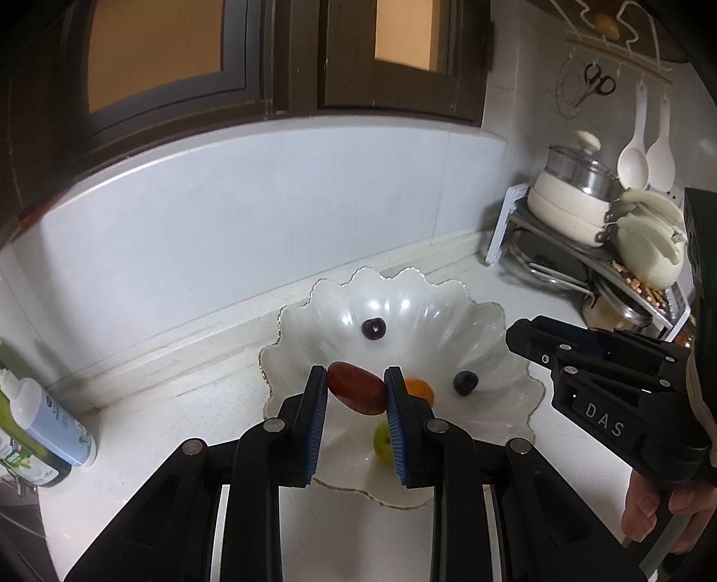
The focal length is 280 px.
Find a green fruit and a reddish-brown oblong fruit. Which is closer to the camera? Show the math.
Green fruit: at (382, 437), depth: about 21.5 cm
Reddish-brown oblong fruit: at (362, 391), depth: about 11.3 cm
Depths: 11.3 < 21.5
Closer to the camera: reddish-brown oblong fruit
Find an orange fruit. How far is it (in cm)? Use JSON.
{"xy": [416, 387], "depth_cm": 25.5}
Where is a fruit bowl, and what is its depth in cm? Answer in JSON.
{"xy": [439, 334], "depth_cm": 34.1}
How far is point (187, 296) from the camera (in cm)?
26.3
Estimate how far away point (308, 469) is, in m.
0.07
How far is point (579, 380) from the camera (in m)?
0.08
